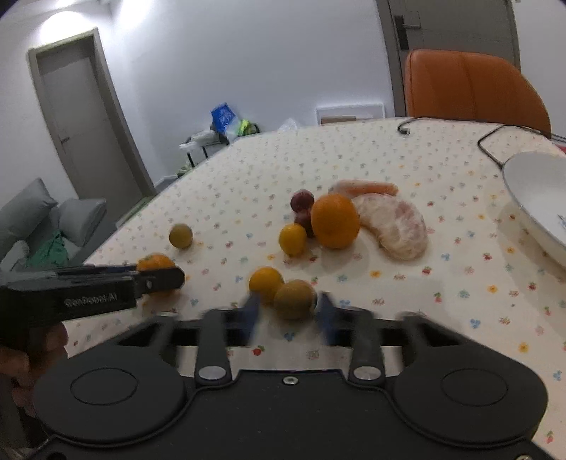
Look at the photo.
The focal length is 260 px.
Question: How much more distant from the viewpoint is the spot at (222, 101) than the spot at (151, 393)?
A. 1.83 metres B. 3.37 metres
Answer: A. 1.83 metres

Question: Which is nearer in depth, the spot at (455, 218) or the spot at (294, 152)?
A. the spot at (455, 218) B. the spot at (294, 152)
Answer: A. the spot at (455, 218)

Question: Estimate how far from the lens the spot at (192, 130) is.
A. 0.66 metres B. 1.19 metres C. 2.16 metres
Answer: C. 2.16 metres

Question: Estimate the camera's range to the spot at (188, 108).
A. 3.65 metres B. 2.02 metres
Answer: B. 2.02 metres

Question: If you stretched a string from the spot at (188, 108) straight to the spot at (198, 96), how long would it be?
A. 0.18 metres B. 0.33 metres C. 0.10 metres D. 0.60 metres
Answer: A. 0.18 metres

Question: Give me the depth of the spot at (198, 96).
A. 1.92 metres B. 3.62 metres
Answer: A. 1.92 metres

